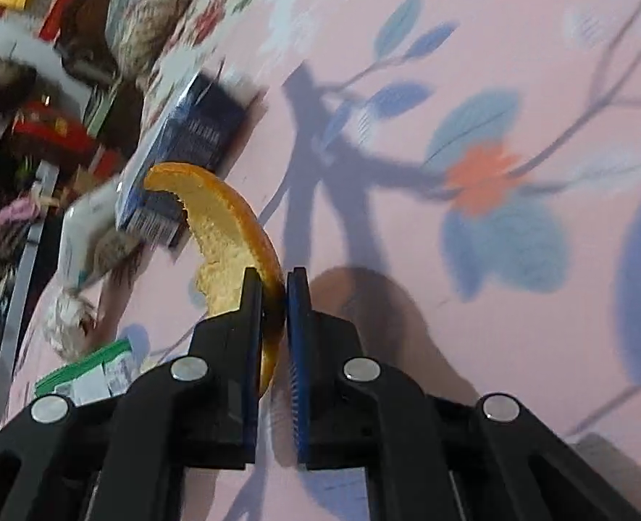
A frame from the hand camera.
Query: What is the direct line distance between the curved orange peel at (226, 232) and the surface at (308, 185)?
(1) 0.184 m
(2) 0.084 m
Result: 2
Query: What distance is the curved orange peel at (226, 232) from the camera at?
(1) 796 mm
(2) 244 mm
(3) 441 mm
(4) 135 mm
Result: 4
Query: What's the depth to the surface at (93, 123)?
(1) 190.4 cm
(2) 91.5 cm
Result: 1
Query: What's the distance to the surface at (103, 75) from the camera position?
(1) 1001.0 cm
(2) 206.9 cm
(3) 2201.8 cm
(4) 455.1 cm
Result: 2
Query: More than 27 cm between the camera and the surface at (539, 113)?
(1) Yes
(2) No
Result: 2
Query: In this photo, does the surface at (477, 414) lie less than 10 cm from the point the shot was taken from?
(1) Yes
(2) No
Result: 1
